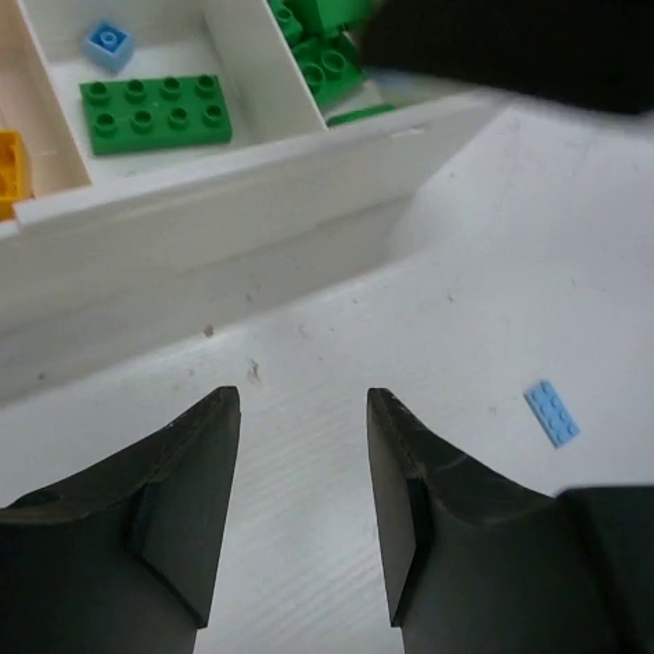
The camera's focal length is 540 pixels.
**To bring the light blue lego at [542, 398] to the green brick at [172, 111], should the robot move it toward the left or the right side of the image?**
Left

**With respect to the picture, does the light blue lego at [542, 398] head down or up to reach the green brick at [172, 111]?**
Up

